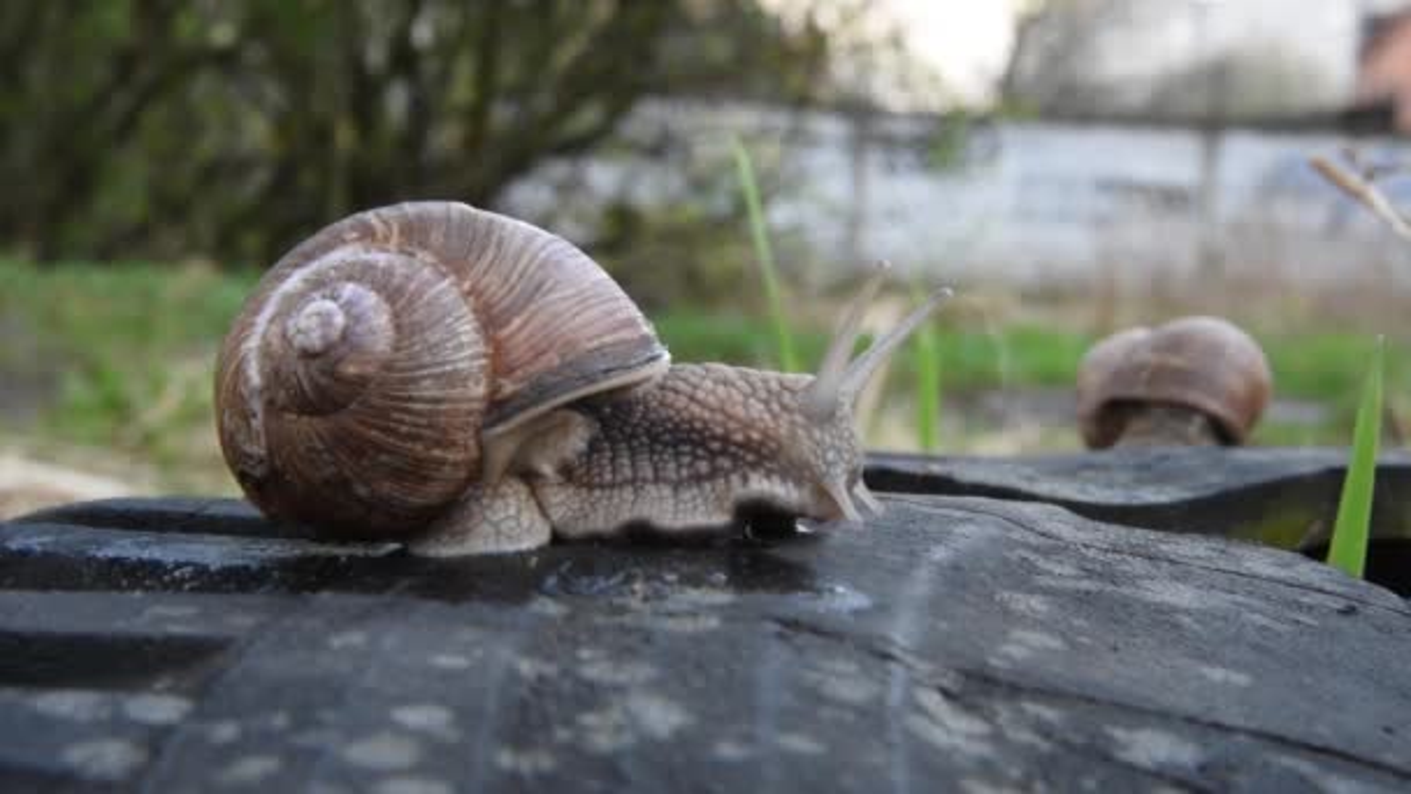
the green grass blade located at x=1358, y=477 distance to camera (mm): 209
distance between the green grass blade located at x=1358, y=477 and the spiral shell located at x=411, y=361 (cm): 9
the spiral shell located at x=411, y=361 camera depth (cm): 20
